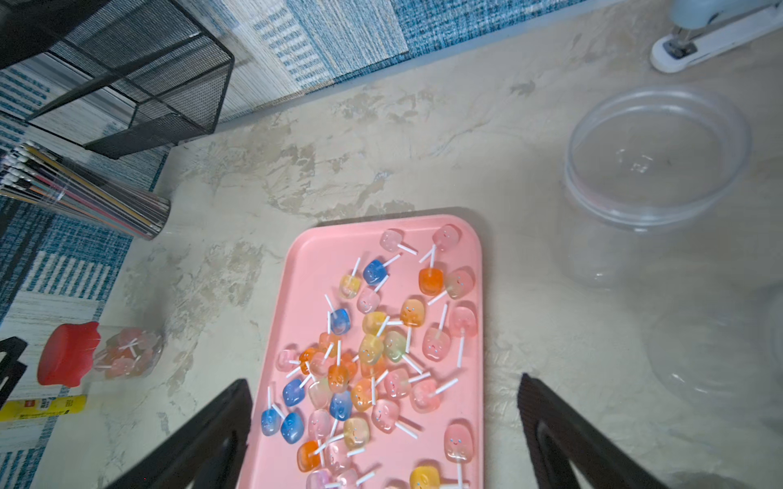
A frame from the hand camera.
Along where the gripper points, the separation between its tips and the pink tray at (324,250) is 22cm.
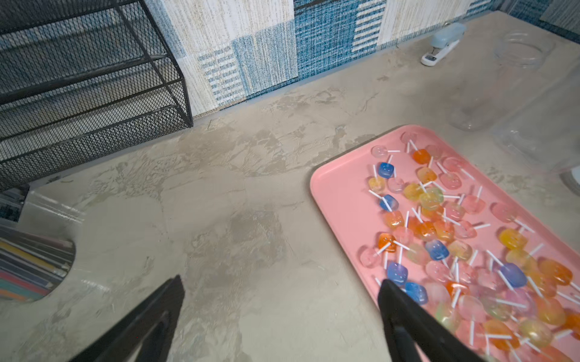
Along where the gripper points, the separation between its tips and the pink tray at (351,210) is 17cm.
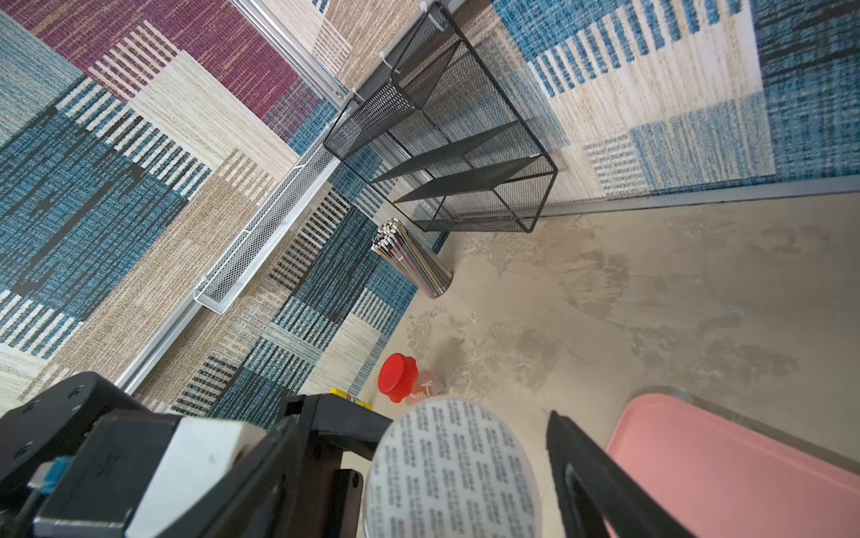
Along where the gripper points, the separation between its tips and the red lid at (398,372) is 30cm.
